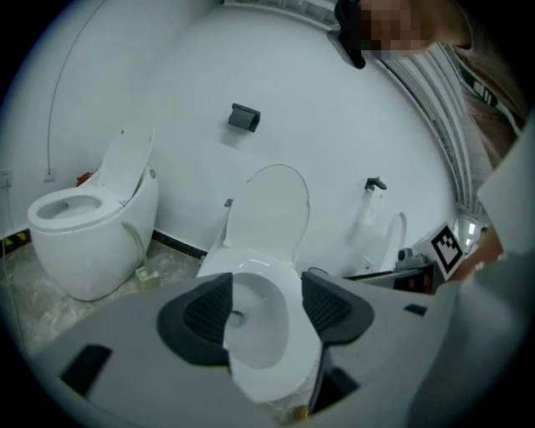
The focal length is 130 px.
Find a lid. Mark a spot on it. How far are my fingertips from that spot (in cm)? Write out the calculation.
Where the fingertips would meet: pixel (275, 271), depth ≈ 11.0 cm
Lid: pixel (268, 216), depth ≈ 54.6 cm
Forward = object depth − fingertip depth = 54.6 − 11.0 = 43.6 cm
Right of the fingertips ≈ -0.1 cm
Down from the fingertips ≈ -4.3 cm
Total distance = √(forward² + right² + down²) = √(43.6² + (-0.1)² + (-4.3)²) = 43.8 cm
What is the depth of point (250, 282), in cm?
48.1
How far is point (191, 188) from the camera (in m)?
0.77
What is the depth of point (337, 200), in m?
0.88
